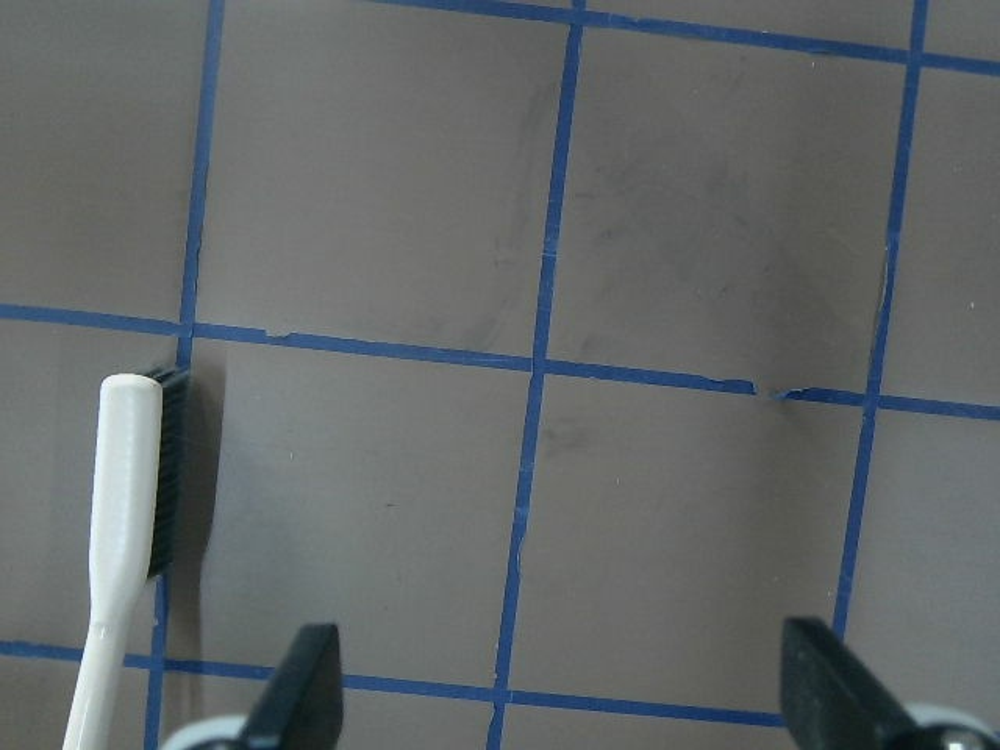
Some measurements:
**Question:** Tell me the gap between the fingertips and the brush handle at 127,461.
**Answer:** 37.9 cm

